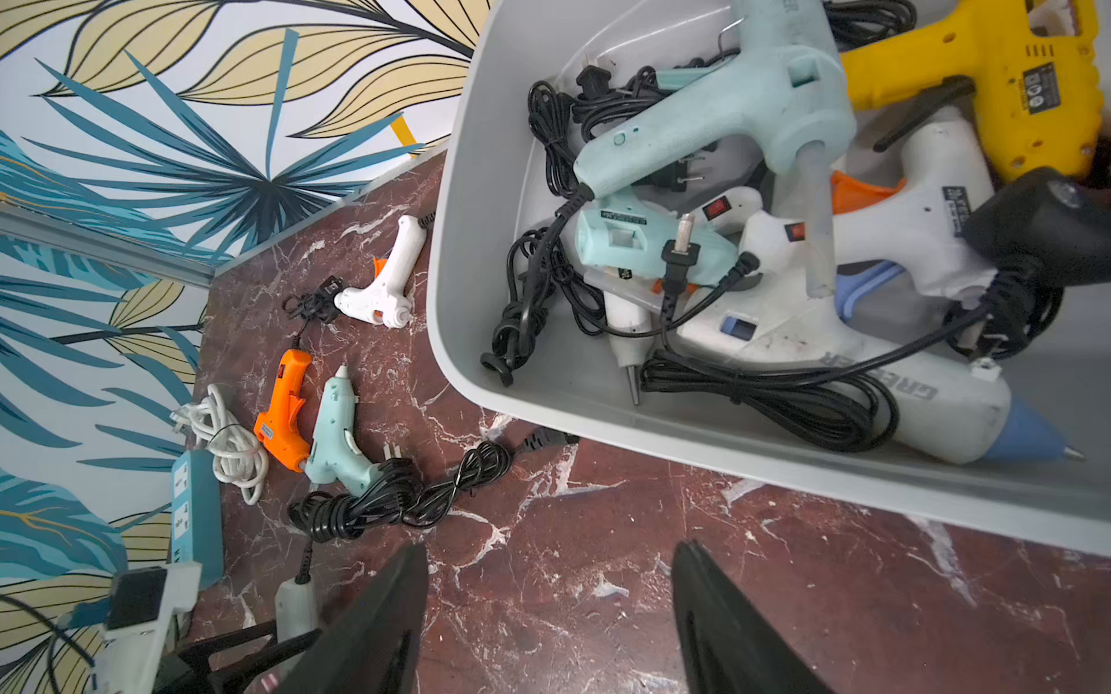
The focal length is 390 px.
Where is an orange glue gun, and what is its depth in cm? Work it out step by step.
Pixel: (275, 425)
Opposite edges: (281, 463), (283, 355)
Size in the image = sqrt((283 - 281)^2 + (463 - 355)^2) = 108 px
Physical size ≈ 11.6 cm
Depth = focal length * physical size / size in the image = 390 * 11.6 / 108 = 41.9 cm
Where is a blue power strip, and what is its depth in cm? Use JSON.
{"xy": [198, 531], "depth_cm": 47.5}
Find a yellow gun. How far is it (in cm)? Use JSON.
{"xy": [997, 59], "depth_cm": 18.4}
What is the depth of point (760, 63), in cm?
21.0
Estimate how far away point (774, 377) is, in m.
0.199
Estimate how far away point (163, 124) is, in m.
0.422
